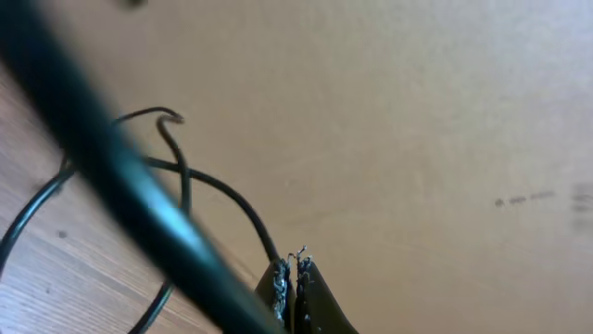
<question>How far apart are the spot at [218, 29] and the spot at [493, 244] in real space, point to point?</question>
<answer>About 568 millimetres</answer>
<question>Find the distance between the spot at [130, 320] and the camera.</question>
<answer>About 430 millimetres</answer>
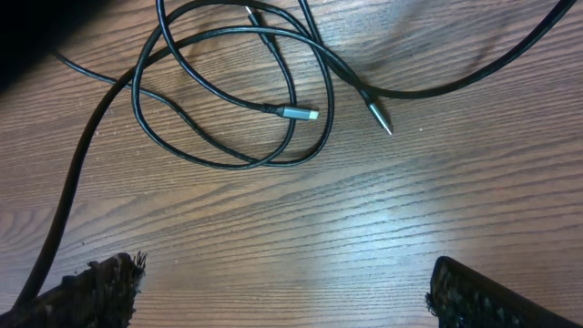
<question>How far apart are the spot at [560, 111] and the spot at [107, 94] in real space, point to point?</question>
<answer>About 342 millimetres</answer>
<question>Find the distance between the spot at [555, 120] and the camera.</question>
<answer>About 195 millimetres</answer>
